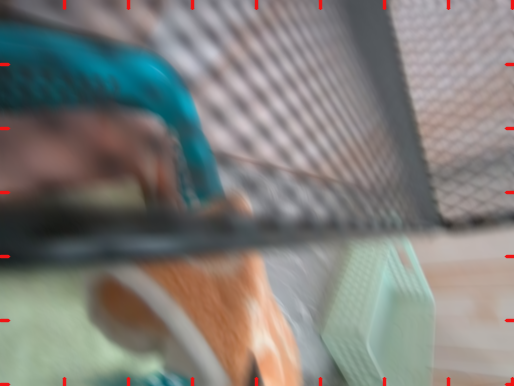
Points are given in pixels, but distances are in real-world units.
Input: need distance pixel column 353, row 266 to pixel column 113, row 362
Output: 18.3 inches
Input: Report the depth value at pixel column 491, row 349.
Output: 26.7 inches
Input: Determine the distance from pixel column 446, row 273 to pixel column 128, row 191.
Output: 31.9 inches
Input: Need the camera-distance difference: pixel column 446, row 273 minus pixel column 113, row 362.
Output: 22.0 inches
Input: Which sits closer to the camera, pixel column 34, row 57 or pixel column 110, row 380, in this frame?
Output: pixel column 34, row 57
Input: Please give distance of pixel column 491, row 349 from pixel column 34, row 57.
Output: 37.1 inches
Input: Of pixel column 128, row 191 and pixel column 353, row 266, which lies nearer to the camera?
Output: pixel column 128, row 191
